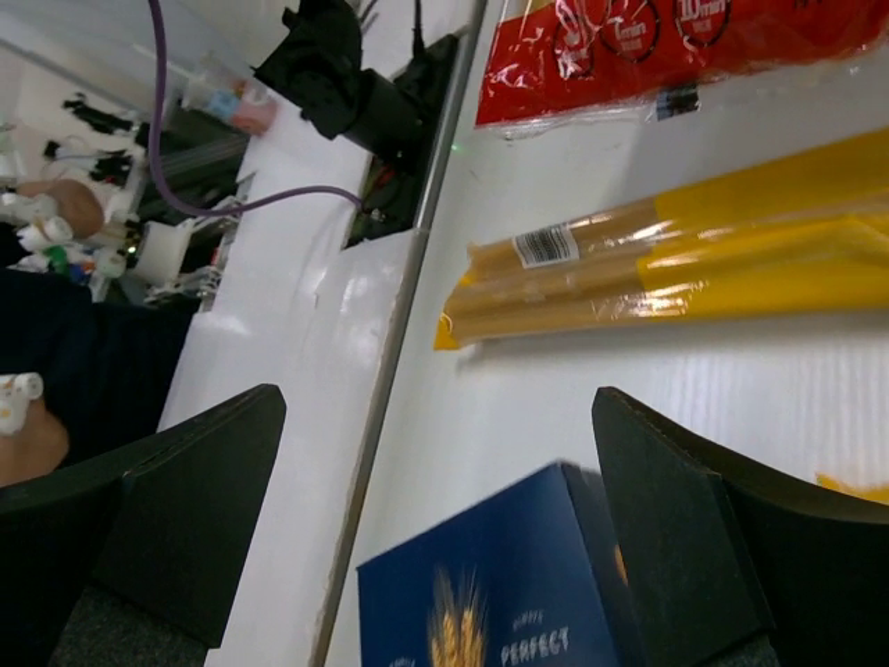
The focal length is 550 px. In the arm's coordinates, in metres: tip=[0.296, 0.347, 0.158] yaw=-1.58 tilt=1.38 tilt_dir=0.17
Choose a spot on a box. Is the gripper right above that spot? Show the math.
Box: pixel (517, 582)
Spot straight below the gripper: (668, 470)
Offset right in the image ≈ -0.030 m
Offset up in the image ≈ -0.045 m
Image right, in the arm's axes = (cos(yaw), sin(yaw)) = (cos(-1.58), sin(-1.58)) = (-0.009, -1.000)
Image up, in the arm's axes = (-sin(yaw), cos(yaw)) = (1.000, -0.009)
Move = offset right × image right + offset up × image up = -0.030 × (-0.009, -1.000) + (-0.045) × (1.000, -0.009) = (-0.045, 0.030) m
Target = tip + move = (0.296, 0.347) + (-0.045, 0.030) = (0.251, 0.377) m
Length of the move = √((-0.045)² + 0.030²) = 0.054 m
Lined up (within 0.02 m)? 0.054 ≥ 0.02, so no
